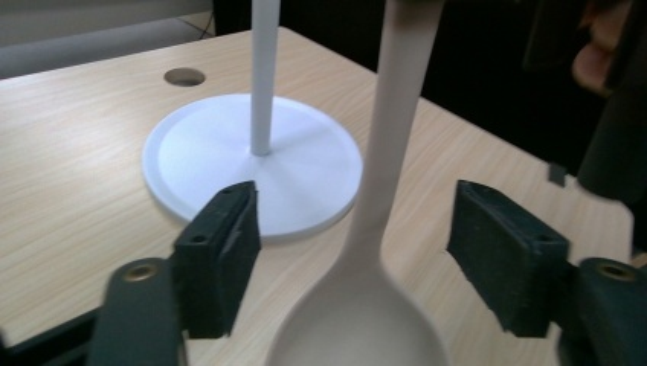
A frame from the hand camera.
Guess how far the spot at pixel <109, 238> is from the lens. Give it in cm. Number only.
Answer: 24.4
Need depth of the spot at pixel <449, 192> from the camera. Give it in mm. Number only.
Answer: 349
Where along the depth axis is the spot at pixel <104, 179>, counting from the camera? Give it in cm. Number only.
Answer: 28.2
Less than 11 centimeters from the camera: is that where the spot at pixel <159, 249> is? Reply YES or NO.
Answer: NO
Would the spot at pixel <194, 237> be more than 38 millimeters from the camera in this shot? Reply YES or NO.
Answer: YES
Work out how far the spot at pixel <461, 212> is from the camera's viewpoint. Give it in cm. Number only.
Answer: 9.5
